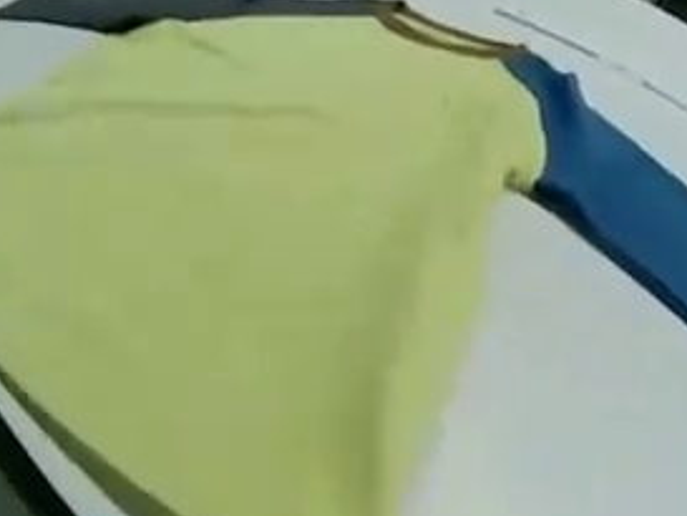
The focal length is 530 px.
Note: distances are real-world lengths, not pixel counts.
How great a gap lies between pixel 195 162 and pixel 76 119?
0.10 m

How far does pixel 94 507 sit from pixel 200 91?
25.4 cm

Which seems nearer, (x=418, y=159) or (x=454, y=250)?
(x=454, y=250)

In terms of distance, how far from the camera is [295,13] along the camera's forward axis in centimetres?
44.0

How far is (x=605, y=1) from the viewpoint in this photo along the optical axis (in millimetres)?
739

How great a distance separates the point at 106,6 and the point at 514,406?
20.54 inches

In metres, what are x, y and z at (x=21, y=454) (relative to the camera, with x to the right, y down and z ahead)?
(-0.121, 0.067, 0.163)

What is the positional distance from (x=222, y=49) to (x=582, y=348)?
0.32 meters

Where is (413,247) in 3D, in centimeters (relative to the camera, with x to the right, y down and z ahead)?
(3.0, -0.5, 22.6)

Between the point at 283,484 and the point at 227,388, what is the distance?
0.04 metres

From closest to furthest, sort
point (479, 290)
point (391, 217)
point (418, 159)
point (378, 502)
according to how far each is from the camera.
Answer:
point (378, 502), point (479, 290), point (391, 217), point (418, 159)

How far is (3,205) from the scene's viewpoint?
0.23 m

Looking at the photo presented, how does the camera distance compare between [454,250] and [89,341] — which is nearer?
[89,341]

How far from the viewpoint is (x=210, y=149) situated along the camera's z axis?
0.27m

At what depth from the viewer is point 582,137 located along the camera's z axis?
12.81 inches

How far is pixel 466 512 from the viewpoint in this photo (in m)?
0.15

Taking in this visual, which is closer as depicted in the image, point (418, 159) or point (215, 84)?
point (418, 159)

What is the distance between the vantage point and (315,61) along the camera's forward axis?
1.183ft

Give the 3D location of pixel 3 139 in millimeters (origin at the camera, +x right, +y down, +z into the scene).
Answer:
(-199, -82, 269)

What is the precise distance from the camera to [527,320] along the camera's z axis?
209mm

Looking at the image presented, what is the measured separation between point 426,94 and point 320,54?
3.52 inches

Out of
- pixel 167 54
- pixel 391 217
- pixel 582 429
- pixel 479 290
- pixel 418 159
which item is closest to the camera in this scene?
pixel 582 429

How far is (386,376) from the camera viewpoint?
0.580ft
